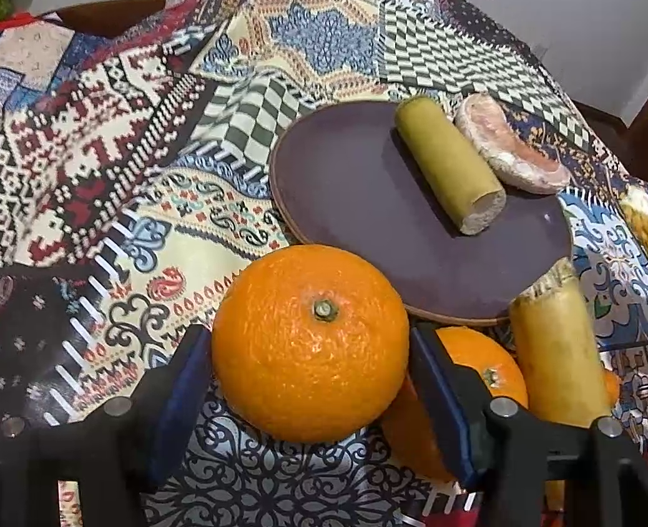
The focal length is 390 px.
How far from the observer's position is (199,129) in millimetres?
220

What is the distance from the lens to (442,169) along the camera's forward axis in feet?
0.70

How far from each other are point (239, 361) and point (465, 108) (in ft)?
0.82

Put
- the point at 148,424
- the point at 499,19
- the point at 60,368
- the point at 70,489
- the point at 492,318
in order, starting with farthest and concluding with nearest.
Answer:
the point at 499,19
the point at 492,318
the point at 60,368
the point at 70,489
the point at 148,424

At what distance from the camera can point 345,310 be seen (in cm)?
10.7

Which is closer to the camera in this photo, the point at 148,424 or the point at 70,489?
the point at 148,424

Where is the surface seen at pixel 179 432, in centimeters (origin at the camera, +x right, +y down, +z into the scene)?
(-3.3, 4.0, 7.9)

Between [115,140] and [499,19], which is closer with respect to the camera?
[115,140]

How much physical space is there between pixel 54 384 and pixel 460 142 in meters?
0.25

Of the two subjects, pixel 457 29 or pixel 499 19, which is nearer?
pixel 457 29

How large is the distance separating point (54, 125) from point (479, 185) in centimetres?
26.8

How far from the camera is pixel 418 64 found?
350 mm

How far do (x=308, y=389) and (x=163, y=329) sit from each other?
0.08 m

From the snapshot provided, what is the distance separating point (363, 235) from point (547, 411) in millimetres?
127

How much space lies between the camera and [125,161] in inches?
7.56

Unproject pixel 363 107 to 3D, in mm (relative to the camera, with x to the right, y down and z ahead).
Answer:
(29, -113, 263)

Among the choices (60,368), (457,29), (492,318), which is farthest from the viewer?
(457,29)

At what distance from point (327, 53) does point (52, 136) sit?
263mm

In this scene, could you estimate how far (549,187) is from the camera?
22.9cm

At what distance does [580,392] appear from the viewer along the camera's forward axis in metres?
0.13

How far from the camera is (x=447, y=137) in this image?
0.22m

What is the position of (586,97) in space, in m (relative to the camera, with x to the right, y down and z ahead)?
(1.460, -0.873, 1.602)

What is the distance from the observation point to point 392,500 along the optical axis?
5.13 inches
